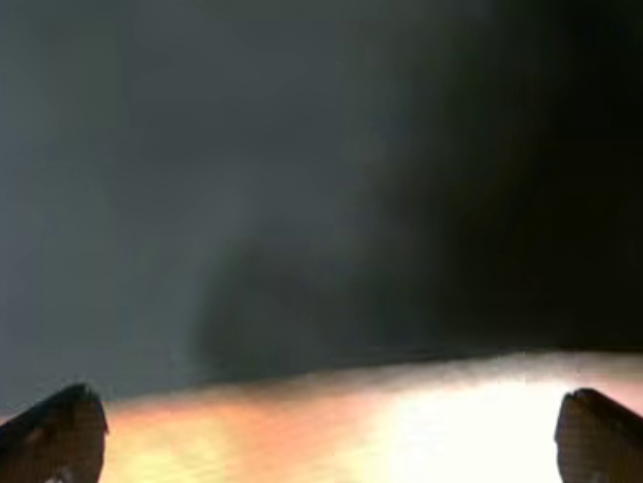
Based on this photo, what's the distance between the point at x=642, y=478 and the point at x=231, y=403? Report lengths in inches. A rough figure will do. Around 4 inches
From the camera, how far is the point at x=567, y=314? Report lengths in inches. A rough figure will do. Around 4 inches
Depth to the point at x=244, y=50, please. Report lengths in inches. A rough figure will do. Around 4 inches
